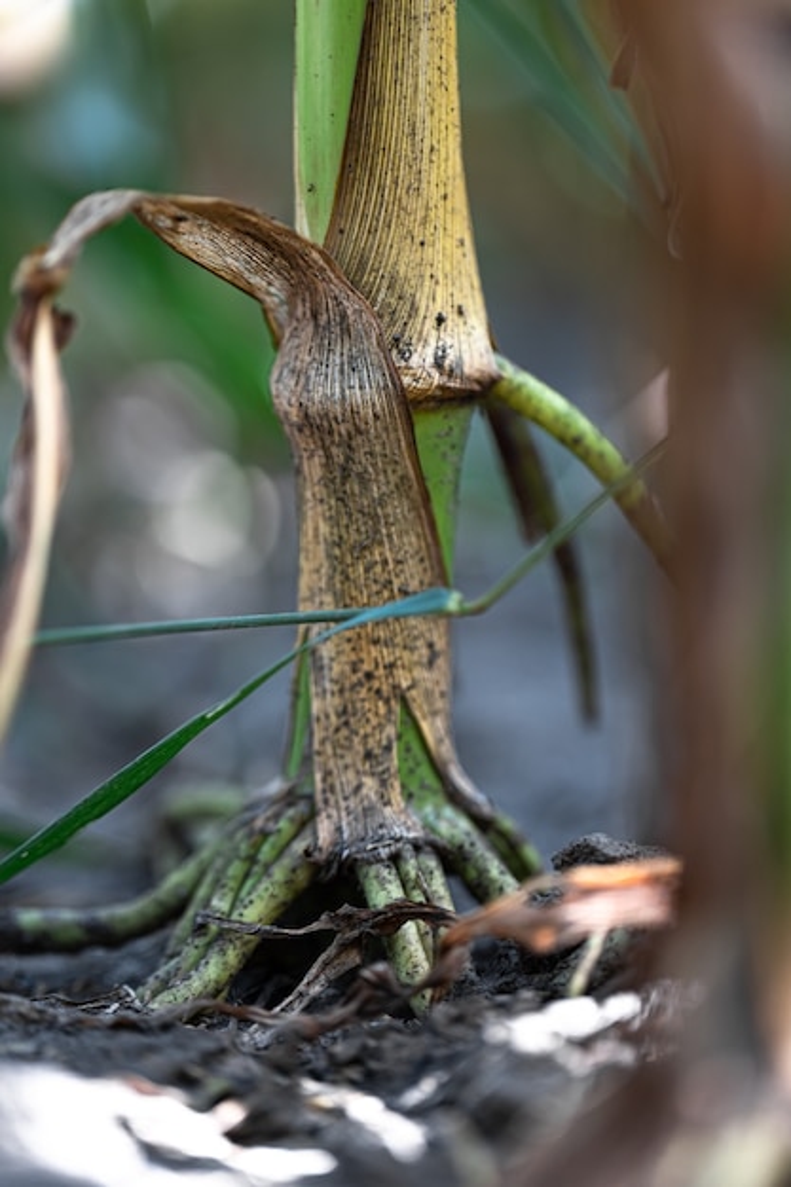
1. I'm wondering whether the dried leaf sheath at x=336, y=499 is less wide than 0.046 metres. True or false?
true
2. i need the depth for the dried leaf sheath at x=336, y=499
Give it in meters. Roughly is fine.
0.40
